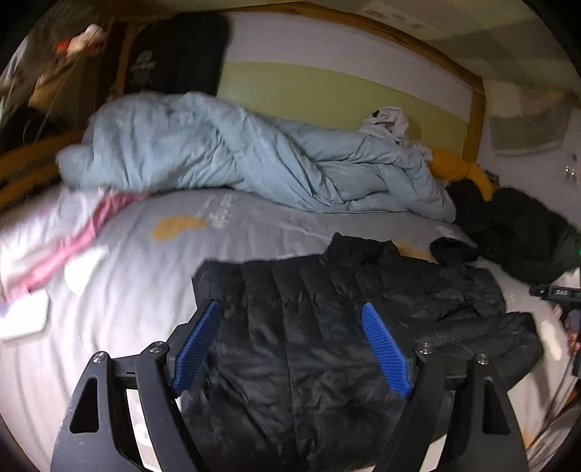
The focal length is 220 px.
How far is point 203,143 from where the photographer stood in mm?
578

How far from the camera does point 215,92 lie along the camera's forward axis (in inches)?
31.89

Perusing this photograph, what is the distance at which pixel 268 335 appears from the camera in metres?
0.223

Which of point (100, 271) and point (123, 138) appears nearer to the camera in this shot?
point (100, 271)

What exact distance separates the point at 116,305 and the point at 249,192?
20.86 inches

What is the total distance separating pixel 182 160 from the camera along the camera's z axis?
1.794 ft

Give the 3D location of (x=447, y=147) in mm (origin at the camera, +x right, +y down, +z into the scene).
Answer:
(932, -557, 990)

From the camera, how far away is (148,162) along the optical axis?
0.500m

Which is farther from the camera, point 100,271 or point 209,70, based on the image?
point 209,70

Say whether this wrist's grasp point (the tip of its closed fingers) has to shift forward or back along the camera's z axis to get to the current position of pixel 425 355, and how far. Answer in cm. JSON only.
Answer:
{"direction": "back", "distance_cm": 6.7}

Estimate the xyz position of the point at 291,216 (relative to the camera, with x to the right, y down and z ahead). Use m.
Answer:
(0.007, -0.071, 0.605)

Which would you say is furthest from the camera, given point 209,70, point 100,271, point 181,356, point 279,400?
point 209,70

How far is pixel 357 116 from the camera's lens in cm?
90.7

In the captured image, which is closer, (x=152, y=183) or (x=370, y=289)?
(x=370, y=289)

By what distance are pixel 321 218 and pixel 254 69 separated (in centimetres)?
76.7

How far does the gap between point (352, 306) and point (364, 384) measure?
149 millimetres

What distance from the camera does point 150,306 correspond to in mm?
264

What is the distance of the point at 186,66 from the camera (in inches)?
26.58

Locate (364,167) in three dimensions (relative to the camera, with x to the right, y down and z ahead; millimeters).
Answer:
(251, -249, 688)

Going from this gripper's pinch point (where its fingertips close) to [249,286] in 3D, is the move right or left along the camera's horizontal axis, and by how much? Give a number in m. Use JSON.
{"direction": "left", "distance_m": 0.049}

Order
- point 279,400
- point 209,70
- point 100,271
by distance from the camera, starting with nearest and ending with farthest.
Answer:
point 279,400, point 100,271, point 209,70

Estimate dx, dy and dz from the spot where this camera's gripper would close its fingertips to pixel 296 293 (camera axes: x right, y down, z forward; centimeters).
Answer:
(1.1, 3.4, 16.6)

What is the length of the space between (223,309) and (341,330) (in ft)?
0.469

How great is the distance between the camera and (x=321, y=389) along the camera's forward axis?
152 millimetres

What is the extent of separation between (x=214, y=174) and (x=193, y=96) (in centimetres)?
29.7

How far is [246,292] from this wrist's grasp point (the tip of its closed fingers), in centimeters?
14.6

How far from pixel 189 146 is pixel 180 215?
21.0cm
